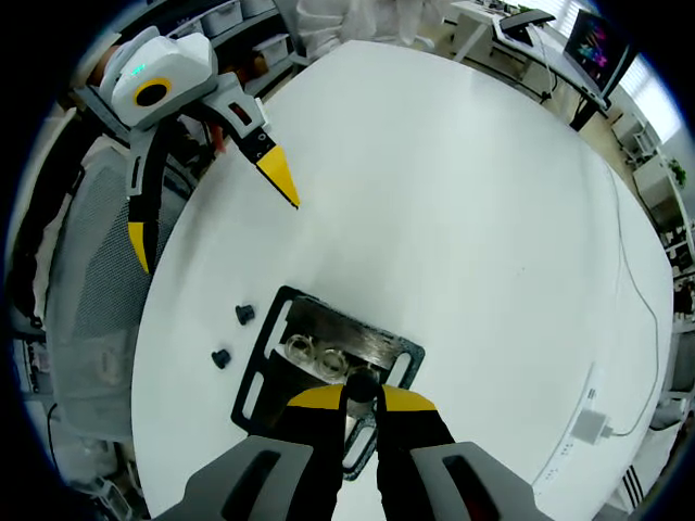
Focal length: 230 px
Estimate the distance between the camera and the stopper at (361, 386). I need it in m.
0.114
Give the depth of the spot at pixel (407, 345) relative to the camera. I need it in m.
0.176
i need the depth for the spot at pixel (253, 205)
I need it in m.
0.216
